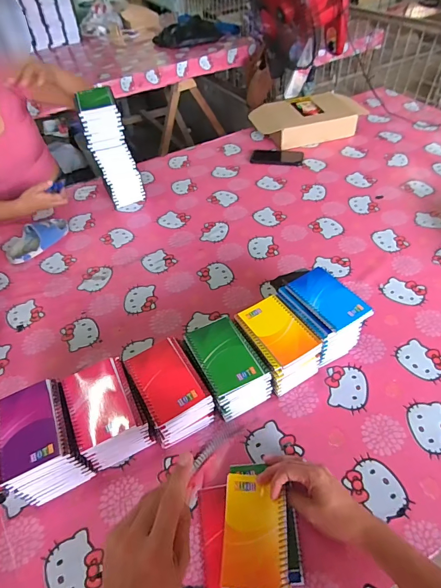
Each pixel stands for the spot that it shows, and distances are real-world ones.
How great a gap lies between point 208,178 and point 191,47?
1.615m

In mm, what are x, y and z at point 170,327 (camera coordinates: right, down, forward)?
(-105, 69, 756)

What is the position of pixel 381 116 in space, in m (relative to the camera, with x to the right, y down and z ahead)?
(0.610, -0.671, 1.373)

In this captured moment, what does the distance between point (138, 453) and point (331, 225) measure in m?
0.704

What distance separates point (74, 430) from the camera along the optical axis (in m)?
0.526

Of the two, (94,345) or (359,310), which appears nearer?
(359,310)

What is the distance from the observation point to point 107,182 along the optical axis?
1.023 meters

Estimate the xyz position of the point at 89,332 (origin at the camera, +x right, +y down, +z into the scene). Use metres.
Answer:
(-0.278, 0.081, 0.770)

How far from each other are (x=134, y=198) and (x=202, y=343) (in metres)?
0.634

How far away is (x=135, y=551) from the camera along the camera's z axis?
31.2 centimetres

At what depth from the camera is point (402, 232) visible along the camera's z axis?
2.962 ft

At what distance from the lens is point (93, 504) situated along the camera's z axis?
0.547m

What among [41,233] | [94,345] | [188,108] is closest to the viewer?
[94,345]

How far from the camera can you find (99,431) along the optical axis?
0.530 m

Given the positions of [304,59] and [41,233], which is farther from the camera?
[304,59]

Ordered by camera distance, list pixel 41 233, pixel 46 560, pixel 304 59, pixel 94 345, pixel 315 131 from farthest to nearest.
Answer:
pixel 304 59
pixel 315 131
pixel 41 233
pixel 94 345
pixel 46 560

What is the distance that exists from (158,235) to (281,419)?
58.5 cm

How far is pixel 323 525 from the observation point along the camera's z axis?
0.457 metres

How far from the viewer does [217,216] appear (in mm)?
1010

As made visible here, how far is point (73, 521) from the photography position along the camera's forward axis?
21.03 inches

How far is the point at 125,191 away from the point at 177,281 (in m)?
0.381

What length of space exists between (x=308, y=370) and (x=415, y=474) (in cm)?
21.3

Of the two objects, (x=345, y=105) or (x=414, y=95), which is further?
(x=414, y=95)
